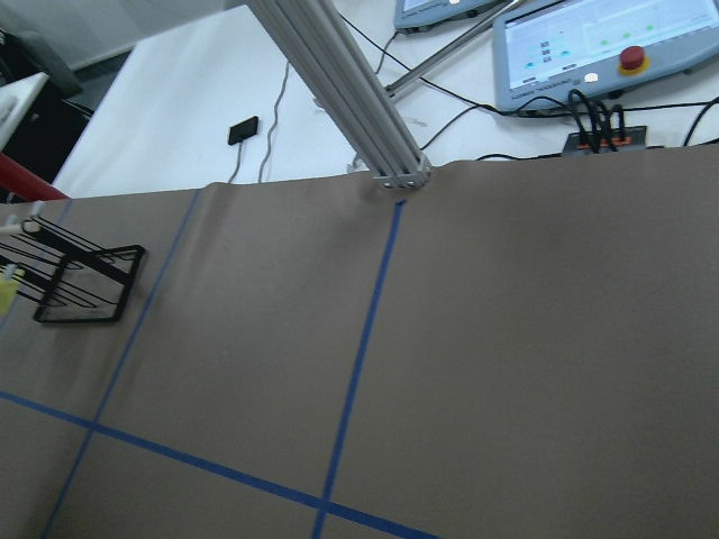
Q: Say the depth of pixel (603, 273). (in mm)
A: 476
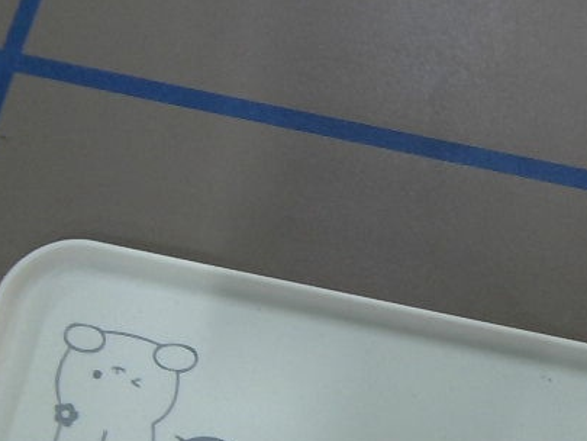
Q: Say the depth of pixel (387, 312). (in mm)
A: 288
